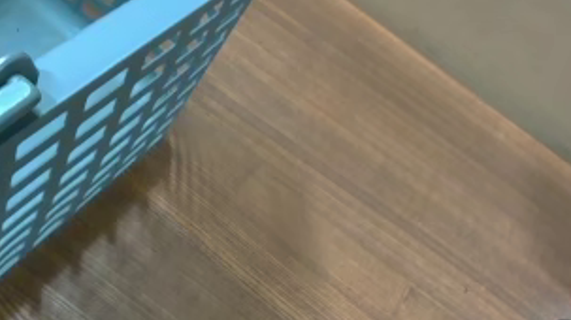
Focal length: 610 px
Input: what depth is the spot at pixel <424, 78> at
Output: 27.4 inches
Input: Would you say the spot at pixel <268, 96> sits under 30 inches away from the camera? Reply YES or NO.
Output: YES
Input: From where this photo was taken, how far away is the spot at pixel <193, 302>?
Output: 17.4 inches
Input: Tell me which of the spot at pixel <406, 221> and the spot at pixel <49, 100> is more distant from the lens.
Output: the spot at pixel <406, 221>
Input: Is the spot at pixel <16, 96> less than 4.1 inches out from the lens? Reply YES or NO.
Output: NO
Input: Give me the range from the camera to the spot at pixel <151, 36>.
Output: 7.7 inches
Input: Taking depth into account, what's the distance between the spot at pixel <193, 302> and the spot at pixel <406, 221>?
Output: 8.7 inches
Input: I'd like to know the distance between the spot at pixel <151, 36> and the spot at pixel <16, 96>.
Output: 2.2 inches
